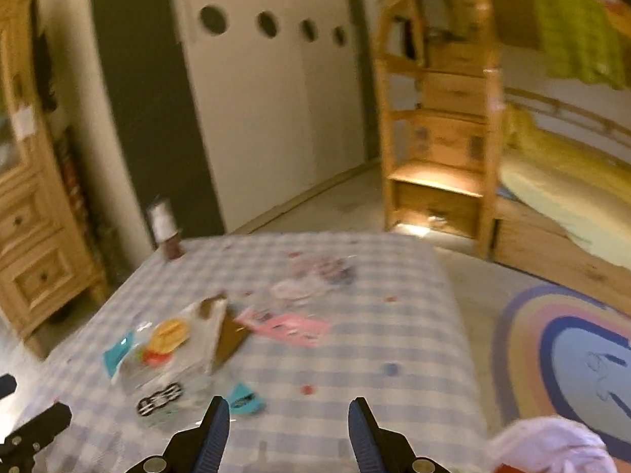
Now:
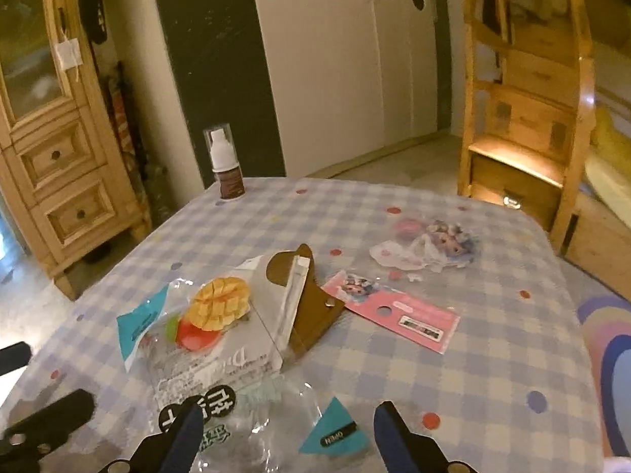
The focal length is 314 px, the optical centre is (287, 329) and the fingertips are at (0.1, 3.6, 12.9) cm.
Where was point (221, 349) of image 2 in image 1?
[172, 363]
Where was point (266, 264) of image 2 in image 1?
[197, 308]
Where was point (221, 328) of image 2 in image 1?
[171, 350]
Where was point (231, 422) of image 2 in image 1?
[180, 403]
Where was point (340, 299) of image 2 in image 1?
[247, 325]
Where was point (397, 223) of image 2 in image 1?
[294, 264]
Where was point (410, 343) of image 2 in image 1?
[295, 345]
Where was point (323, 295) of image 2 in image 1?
[235, 324]
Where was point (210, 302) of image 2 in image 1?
[163, 336]
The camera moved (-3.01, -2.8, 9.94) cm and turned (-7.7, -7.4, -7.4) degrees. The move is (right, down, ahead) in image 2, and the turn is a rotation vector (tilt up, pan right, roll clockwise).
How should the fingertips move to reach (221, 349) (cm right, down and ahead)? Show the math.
Match in image 1: (172, 363)
Lens distortion: small
Without the rotation = (172, 363) rotated by (7.7, 7.4, 7.4) degrees = (216, 308)
Shift in y = 308 - 349 = -41 px
Pixels from centre = 308 - 329 = -21 px
Depth = (focal length * move down - pixels from centre * move ahead) / shift = (314 * (-2.8) - (-21) * 9.94) / (-41) = (-879.2 - (-208.74)) / (-41) = -670.46 / (-41) = 16.4 cm
Right of the camera = (x - centre x) * depth / focal length = (221 - 287) * 16.4 / 314 = -3.4 cm
Down from the camera = (y - centre y) * depth / focal length = (349 - 329) * 16.4 / 314 = 1.0 cm
From the fingertips = (right, down, depth) - fingertips = (-3.4, 1.0, 16.4) - (0.1, 3.6, 12.9) = (-3.5, -2.6, 3.5) cm
Would closing now pinch that exact spot? no
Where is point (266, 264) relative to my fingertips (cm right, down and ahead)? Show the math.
Match in image 1: (197, 308)
Lens distortion: too large to triangulate
Estimated depth ≈ 20.4 cm
Right of the camera = (x - centre x) * depth / focal length = (266 - 287) * 20.4 / 314 = -1.4 cm
Down from the camera = (y - centre y) * depth / focal length = (264 - 329) * 20.4 / 314 = -4.2 cm
From the fingertips = (right, down, depth) - fingertips = (-1.4, -4.2, 20.4) - (0.1, 3.6, 12.9) = (-1.5, -7.8, 7.5) cm
Would closing now pinch that exact spot? no
